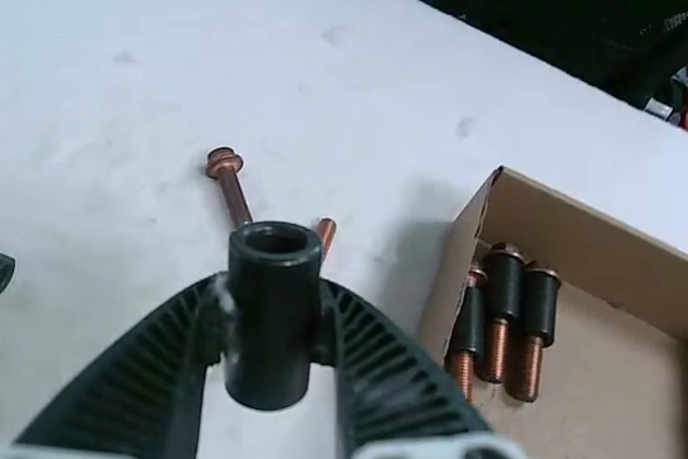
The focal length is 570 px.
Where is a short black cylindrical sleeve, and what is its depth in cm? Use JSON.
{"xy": [273, 334], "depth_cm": 11.6}
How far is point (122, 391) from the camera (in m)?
0.09
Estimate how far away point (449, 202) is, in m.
0.33
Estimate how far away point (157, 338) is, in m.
0.10
